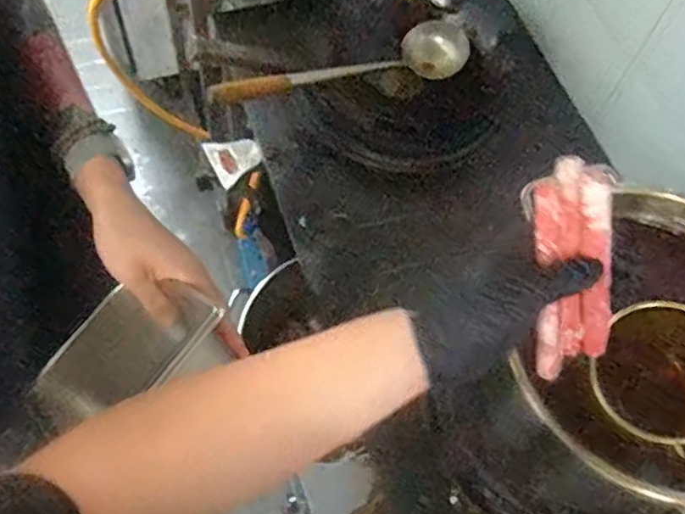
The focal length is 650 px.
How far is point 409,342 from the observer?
16.26 inches

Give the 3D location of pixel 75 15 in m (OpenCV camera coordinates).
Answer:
(-0.805, -0.725, 1.975)

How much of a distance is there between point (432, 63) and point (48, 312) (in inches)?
26.71

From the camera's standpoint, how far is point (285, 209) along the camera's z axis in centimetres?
94.8

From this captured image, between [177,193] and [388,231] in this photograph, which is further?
[177,193]

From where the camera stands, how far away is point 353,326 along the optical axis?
42.1cm

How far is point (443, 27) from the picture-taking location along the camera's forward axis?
1.023 m

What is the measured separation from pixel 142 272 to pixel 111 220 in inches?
1.96

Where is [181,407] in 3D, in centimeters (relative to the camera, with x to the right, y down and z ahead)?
(-9.4, 8.8, 38.4)

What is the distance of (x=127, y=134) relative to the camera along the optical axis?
1768 mm

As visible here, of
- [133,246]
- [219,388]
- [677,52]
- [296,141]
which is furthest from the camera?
[296,141]

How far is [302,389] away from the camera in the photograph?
0.405 meters

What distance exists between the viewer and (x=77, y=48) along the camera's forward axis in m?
2.006

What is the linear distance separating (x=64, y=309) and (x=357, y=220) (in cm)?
42.0

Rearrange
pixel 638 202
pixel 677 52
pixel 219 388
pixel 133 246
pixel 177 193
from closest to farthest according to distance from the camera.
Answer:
1. pixel 219 388
2. pixel 133 246
3. pixel 638 202
4. pixel 677 52
5. pixel 177 193

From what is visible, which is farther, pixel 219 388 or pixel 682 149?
pixel 682 149

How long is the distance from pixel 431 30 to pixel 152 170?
96.8 centimetres

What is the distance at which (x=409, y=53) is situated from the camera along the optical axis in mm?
1052

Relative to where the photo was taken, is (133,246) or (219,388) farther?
(133,246)

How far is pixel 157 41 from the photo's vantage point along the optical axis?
1.614 meters

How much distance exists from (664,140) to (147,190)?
1265 mm

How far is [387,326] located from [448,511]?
48.9cm

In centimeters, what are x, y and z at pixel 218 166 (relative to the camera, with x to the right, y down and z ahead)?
(-19.3, -14.0, 101.6)
